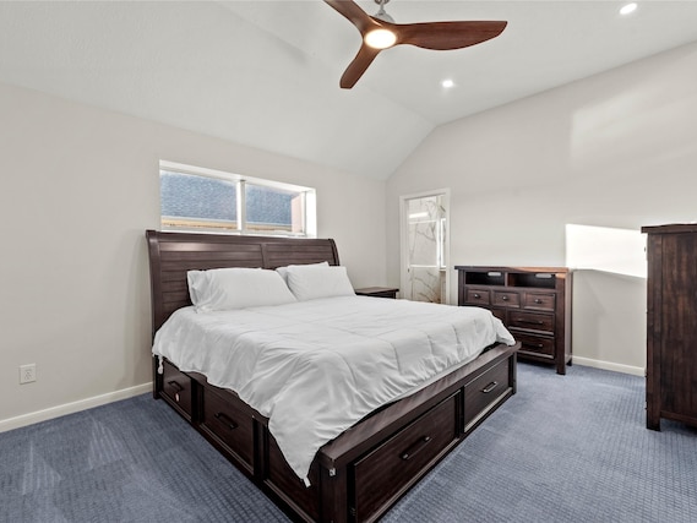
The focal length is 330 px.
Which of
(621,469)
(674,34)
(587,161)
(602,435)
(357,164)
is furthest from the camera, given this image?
(357,164)

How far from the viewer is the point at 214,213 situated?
11.4ft

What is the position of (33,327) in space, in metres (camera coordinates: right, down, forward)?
(-2.20, 0.46, 2.38)

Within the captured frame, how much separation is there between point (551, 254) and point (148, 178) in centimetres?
400

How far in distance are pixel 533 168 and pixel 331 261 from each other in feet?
8.43

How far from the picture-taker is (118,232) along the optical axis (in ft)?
9.03

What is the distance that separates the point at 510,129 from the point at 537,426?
3166 millimetres

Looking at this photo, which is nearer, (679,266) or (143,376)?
(679,266)

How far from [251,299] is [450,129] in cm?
336

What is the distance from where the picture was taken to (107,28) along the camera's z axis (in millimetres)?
2243

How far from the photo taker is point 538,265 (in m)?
3.58

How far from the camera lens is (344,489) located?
129cm

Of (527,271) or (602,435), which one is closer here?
(602,435)

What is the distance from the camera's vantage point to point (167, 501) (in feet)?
5.16

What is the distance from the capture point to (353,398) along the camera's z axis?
141 cm

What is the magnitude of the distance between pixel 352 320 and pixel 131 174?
2226mm

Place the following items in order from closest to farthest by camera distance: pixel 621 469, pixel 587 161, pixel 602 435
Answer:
pixel 621 469 → pixel 602 435 → pixel 587 161

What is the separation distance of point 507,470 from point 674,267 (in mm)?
1591

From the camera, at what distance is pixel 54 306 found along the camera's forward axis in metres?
2.47

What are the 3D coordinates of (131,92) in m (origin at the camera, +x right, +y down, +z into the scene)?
(-1.70, -1.33, 2.65)

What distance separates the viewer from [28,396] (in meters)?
2.37

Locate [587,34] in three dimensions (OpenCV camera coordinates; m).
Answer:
(1.93, -1.83, 2.61)
